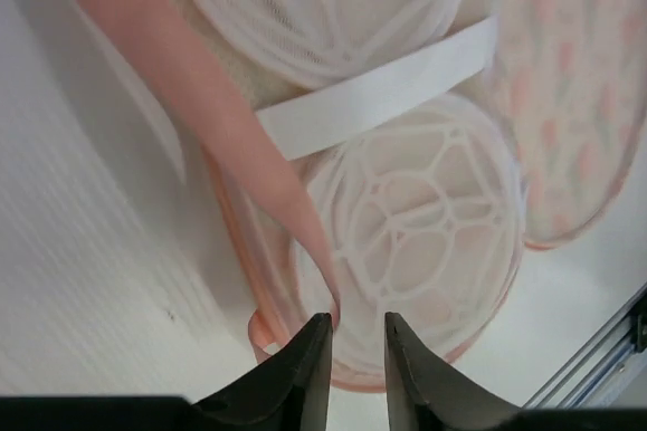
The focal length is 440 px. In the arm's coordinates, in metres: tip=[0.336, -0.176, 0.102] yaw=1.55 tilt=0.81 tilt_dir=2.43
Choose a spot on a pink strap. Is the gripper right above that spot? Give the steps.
Pink strap: pixel (213, 112)
Where the gripper would land: (277, 277)
Error right in the image ≈ -0.025 m
Error up in the image ≈ 0.073 m
Image right, in the arm's axes = (cos(yaw), sin(yaw)) = (cos(1.55), sin(1.55)) = (0.021, 1.000)
Image up, in the arm's axes = (-sin(yaw), cos(yaw)) = (-1.000, 0.021)
Move = error right · image right + error up · image up = -0.025 · (0.021, 1.000) + 0.073 · (-1.000, 0.021) = (-0.074, -0.023) m
New position = tip + move = (0.336, -0.176) + (-0.074, -0.023) = (0.262, -0.199) m
Length of the move = √((-0.074)² + (-0.023)²) = 0.077 m
Lined up (within 0.02 m)? 0.077 ≥ 0.02, so no
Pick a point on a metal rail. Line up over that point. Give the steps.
Metal rail: pixel (616, 335)
Where the gripper would land: (277, 277)
Error right in the image ≈ 0.406 m
Error up in the image ≈ -0.146 m
Image right, in the arm's axes = (cos(yaw), sin(yaw)) = (cos(1.55), sin(1.55)) = (0.021, 1.000)
Image up, in the arm's axes = (-sin(yaw), cos(yaw)) = (-1.000, 0.021)
Move = error right · image right + error up · image up = 0.406 · (0.021, 1.000) + (-0.146) · (-1.000, 0.021) = (0.155, 0.403) m
New position = tip + move = (0.336, -0.176) + (0.155, 0.403) = (0.491, 0.227) m
Length of the move = √(0.155² + 0.403²) = 0.432 m
Lined up before the move (within 0.02 m)? 0.432 ≥ 0.02, so no
